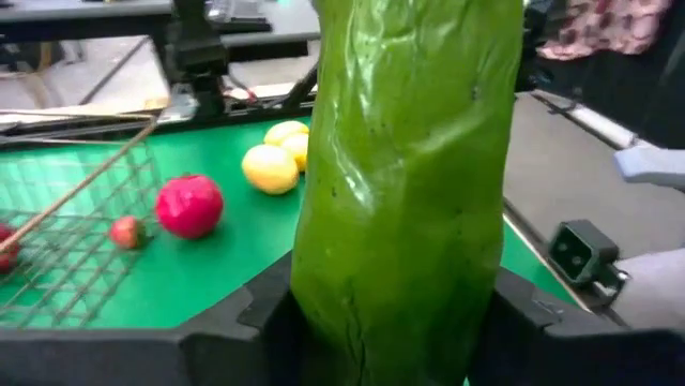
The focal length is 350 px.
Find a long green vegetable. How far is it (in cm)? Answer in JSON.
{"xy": [398, 242], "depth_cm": 6.4}
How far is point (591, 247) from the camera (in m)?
0.30
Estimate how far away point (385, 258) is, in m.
0.07
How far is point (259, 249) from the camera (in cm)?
37.8
